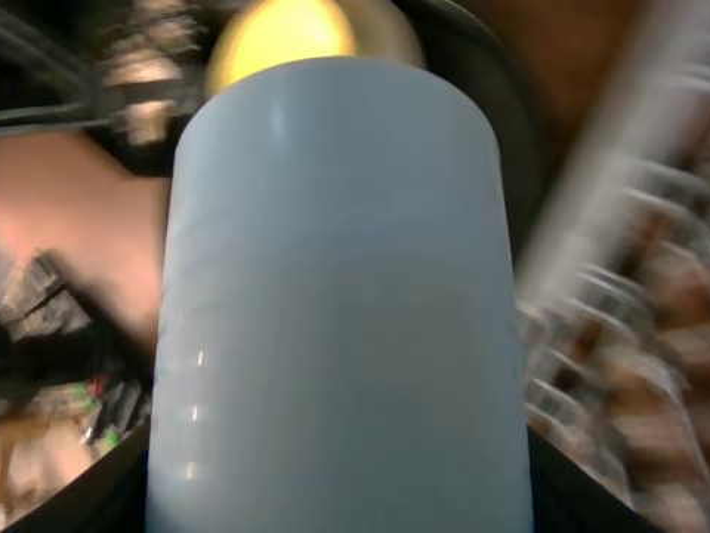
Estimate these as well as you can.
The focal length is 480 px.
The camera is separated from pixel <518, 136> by 30.9 centimeters.
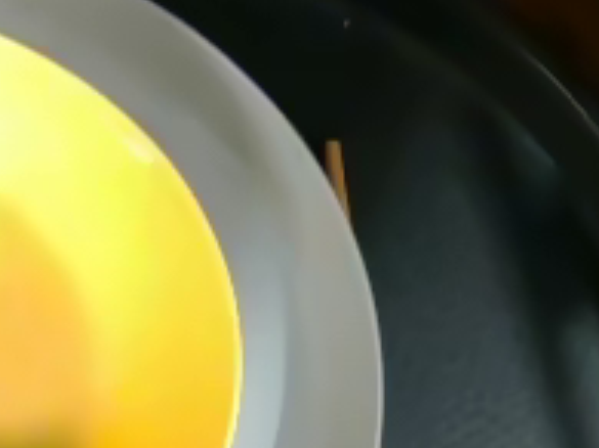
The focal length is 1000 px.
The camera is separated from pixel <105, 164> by 21.2 centimeters.
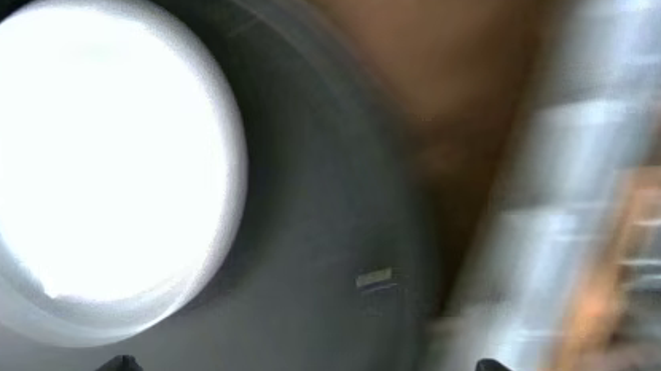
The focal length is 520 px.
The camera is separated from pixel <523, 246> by 19.6 centimeters.
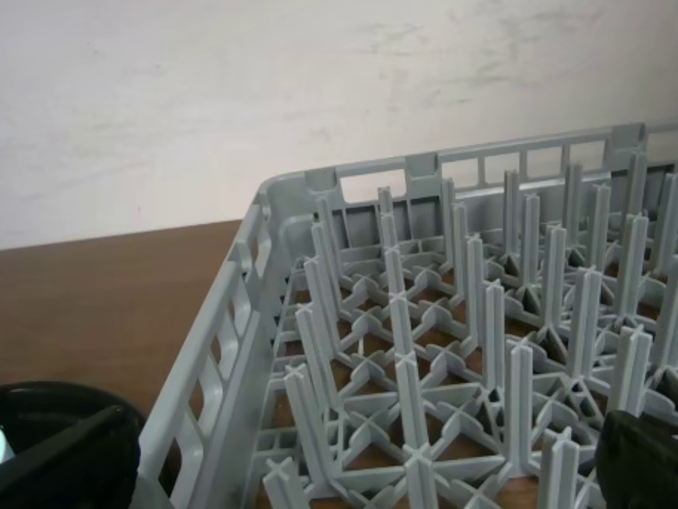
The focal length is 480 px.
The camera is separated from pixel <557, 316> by 34.5 centimeters.
